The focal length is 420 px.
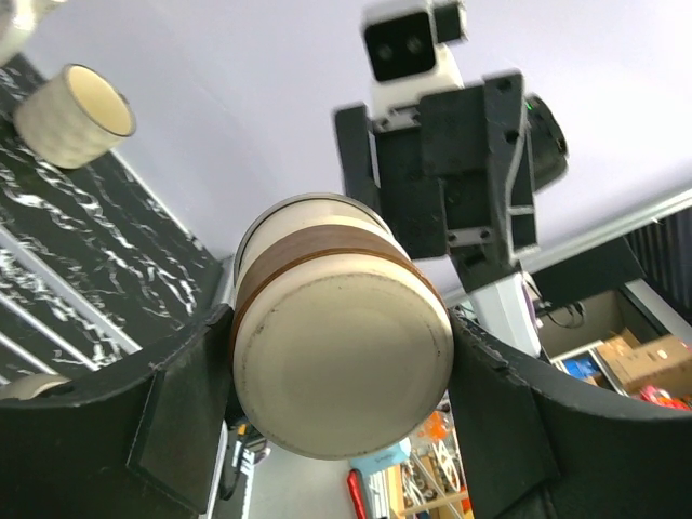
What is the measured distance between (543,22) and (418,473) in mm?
3511

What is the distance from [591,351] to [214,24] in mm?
4306

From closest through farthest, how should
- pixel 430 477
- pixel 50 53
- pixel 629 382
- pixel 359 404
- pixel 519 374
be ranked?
1. pixel 519 374
2. pixel 359 404
3. pixel 50 53
4. pixel 430 477
5. pixel 629 382

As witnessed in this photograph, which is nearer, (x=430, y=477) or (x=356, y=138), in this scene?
(x=356, y=138)

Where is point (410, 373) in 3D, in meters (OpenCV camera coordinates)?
(0.018, 0.031, 0.120)

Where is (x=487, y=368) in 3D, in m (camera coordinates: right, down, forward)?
(0.034, 0.025, 0.102)

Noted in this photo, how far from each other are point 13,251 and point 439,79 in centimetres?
40.6

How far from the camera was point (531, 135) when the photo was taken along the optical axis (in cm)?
30.6

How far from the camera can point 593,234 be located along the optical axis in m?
0.802

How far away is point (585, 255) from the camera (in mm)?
896

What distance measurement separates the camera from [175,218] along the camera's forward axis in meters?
0.665

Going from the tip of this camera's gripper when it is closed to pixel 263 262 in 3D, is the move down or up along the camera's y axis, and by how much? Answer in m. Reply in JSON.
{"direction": "up", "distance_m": 0.020}

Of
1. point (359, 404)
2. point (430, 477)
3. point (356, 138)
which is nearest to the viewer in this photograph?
point (359, 404)

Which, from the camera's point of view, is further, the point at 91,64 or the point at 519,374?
the point at 91,64

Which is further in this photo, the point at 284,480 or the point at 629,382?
the point at 629,382

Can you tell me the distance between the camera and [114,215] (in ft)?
1.759

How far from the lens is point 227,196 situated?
2.361ft

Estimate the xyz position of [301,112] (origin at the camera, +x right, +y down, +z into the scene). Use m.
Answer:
(-0.072, -0.232, 0.649)

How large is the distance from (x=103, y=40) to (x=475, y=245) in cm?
59.3

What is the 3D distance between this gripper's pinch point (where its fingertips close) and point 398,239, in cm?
12.7

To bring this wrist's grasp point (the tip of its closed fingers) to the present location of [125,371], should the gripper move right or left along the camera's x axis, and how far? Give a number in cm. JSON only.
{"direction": "left", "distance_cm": 4.4}

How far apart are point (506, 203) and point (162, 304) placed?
0.475 metres

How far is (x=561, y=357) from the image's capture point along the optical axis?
4046mm

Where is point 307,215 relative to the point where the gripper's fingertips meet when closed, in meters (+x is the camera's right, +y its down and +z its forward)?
(-0.013, -0.037, 0.007)

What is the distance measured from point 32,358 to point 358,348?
37.8 cm

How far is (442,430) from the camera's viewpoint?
888 millimetres

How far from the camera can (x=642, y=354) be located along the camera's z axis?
3.673 meters
